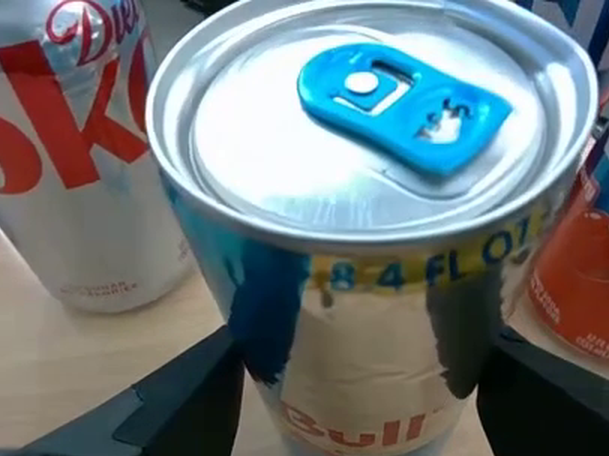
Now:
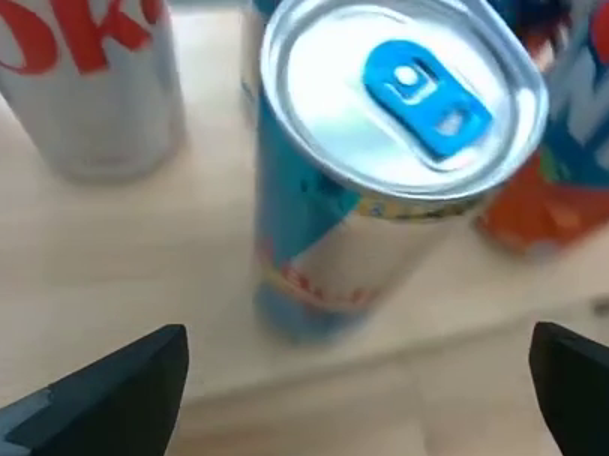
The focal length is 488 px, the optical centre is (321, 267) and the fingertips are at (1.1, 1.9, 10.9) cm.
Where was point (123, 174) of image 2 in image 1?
[132, 303]
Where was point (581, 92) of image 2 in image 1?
out of view
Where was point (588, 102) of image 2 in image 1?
out of view
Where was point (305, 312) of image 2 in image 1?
out of view
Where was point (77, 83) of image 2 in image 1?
[67, 200]
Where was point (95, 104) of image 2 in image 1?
[91, 222]
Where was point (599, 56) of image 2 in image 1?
out of view
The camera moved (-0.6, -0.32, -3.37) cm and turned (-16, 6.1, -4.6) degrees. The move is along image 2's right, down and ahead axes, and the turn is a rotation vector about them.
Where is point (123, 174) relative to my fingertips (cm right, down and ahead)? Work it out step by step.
Match in image 1: (132, 303)
Lens distortion: small
With the camera's turn undone = (132, 303) rotated by (16, -6.1, 4.6) degrees = (67, 145)
Shift in x = 67 - 123 = -56 px
Pixels from centre = 67 - 321 = -254 px
Depth = (focal length * move right - pixels from centre * move ahead) / shift = (488 * (-0.6) - (-254) * (-3.37)) / (-56) = (-292.8 - 855.98) / (-56) = -1148.78 / (-56) = 20.5 cm
Right of the camera = (x - centre x) * depth / focal length = (123 - 321) * 20.5 / 488 = -8.3 cm
Down from the camera = (y - centre y) * depth / focal length = (174 - 267) * 20.5 / 488 = -3.9 cm
From the fingertips = (right, down, depth) - fingertips = (-8.3, -3.9, 20.5) - (1.1, 1.9, 10.9) = (-9.4, -5.8, 9.6) cm
Between the fingers? no
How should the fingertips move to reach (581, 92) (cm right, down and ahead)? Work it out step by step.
Match in image 1: out of view, so can't triangulate
Depth ~ 15.4 cm
Right of the camera = (x - centre x) * depth / focal length = (581 - 321) * 15.4 / 488 = 8.2 cm
Down from the camera = (y - centre y) * depth / focal length = (92 - 267) * 15.4 / 488 = -5.5 cm
From the fingertips = (right, down, depth) - fingertips = (8.2, -5.5, 15.4) - (1.1, 1.9, 10.9) = (7.1, -7.4, 4.5) cm
Between the fingers? no
